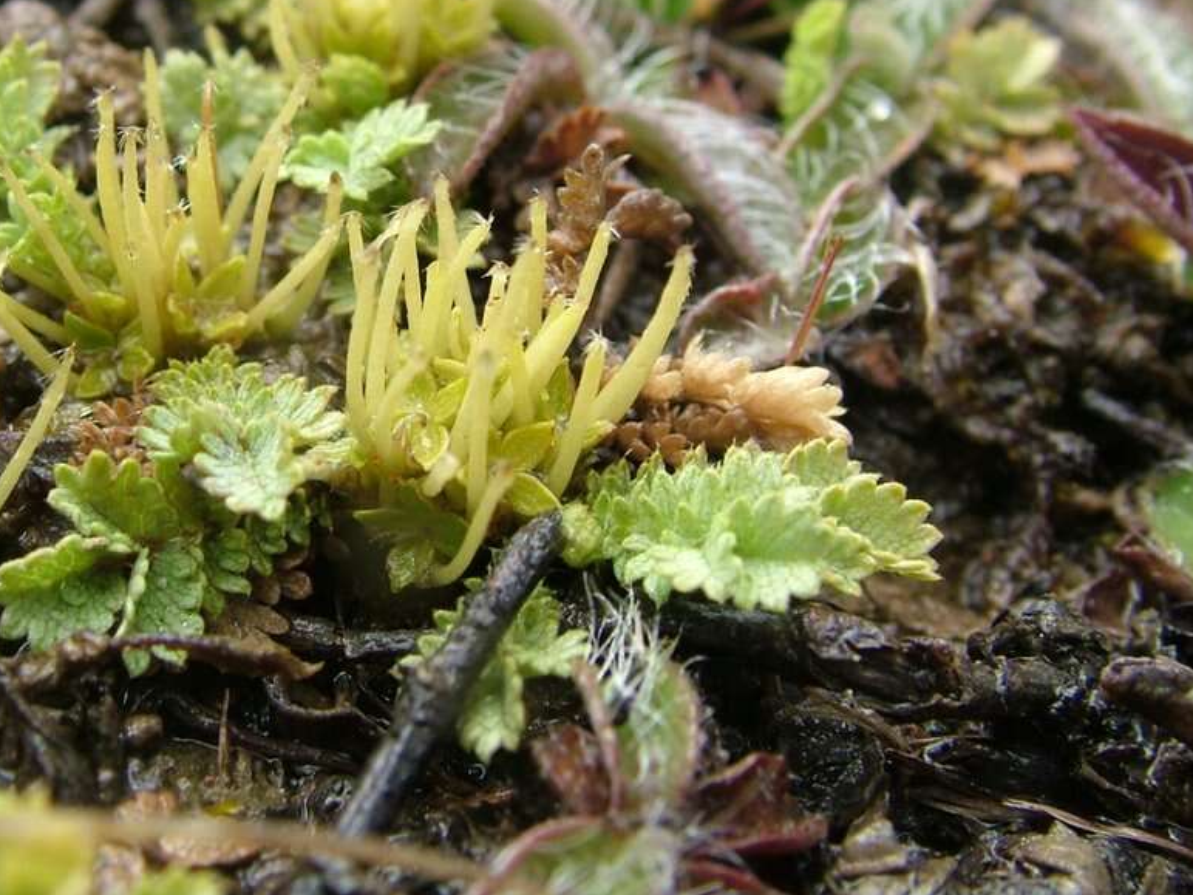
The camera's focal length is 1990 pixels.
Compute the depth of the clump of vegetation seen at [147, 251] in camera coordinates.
9.0 cm

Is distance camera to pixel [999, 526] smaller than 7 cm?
no

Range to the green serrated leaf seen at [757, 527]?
8.5 cm

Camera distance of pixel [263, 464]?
8.6 cm

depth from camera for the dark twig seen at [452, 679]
8.3 cm

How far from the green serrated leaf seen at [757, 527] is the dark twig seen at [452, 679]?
1.5 cm

